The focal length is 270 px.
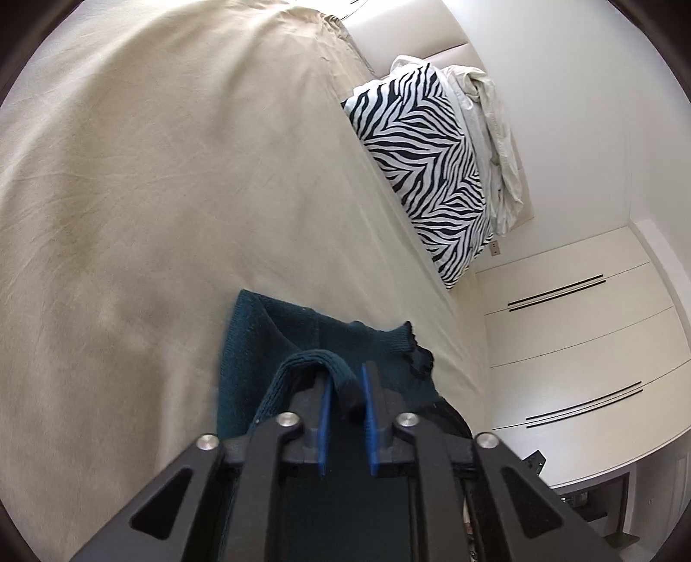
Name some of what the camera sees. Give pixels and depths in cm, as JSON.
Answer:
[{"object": "dark teal knit sweater", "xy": [259, 342], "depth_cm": 15.2}, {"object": "beige bed sheet", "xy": [173, 173], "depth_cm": 12.4}, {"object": "zebra-striped pillow", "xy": [428, 173], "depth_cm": 54.0}, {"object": "crumpled white cloth", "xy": [492, 126], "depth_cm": 56.7}]

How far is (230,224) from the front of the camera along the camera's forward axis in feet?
0.53

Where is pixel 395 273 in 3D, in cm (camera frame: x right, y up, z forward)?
(7.6, 3.8, 39.4)

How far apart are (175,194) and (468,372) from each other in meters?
0.78

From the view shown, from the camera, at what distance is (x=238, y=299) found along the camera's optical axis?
15.1 cm

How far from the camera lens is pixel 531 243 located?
6.170 feet

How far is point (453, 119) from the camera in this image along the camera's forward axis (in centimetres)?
48.5

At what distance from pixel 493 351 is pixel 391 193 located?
5.938 feet

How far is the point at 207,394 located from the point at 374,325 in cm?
20.3

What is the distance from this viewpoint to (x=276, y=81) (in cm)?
24.5

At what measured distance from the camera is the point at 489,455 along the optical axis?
0.06m

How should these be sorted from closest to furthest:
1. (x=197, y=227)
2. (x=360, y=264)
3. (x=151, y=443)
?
(x=151, y=443) < (x=197, y=227) < (x=360, y=264)

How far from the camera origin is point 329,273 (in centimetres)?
24.5

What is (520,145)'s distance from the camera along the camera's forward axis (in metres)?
1.27

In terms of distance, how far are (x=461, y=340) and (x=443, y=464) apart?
0.72m

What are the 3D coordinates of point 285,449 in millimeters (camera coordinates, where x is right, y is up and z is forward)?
(-17, -43, 66)

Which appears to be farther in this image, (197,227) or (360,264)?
(360,264)

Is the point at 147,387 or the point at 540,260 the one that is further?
the point at 540,260
